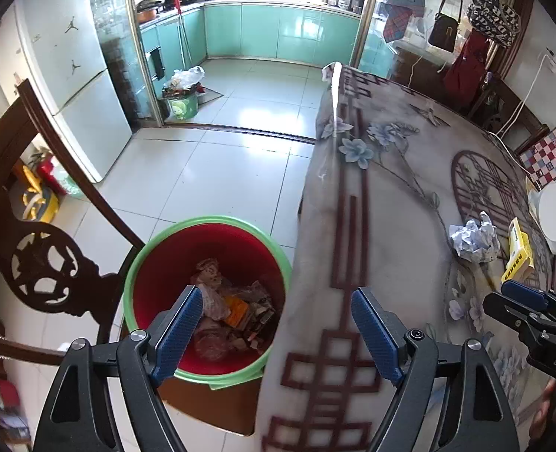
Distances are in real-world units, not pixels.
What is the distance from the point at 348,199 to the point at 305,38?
242.2cm

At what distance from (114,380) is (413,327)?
116.8 centimetres

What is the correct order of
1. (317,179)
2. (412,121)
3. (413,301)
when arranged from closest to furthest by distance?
(413,301), (317,179), (412,121)

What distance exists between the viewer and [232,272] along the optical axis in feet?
1.575

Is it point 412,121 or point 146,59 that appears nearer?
point 412,121

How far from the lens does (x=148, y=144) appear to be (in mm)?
1323

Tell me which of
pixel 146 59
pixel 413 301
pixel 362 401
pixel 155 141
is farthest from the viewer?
pixel 155 141

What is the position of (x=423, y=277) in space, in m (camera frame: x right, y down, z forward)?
(0.178, 0.063, 0.232)

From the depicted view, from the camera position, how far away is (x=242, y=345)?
0.402 m

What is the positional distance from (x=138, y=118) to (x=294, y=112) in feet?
3.940

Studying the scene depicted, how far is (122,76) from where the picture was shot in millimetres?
1028

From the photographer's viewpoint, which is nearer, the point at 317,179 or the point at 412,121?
the point at 317,179

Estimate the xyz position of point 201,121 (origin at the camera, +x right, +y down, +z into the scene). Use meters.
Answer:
(-0.542, -0.749, 1.444)

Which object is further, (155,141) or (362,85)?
(155,141)

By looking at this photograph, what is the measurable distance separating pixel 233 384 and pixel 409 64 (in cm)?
132.6

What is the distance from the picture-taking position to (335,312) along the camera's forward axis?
0.210 meters

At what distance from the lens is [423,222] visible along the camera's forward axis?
10.65 inches

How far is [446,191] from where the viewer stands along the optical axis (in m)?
0.306

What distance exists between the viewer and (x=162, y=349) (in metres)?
0.065

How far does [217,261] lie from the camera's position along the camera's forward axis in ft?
1.445

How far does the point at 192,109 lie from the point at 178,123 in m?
0.149

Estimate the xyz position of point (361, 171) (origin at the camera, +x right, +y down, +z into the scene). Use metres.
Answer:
(0.118, -0.077, 0.302)

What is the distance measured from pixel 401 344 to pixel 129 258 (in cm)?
58.2
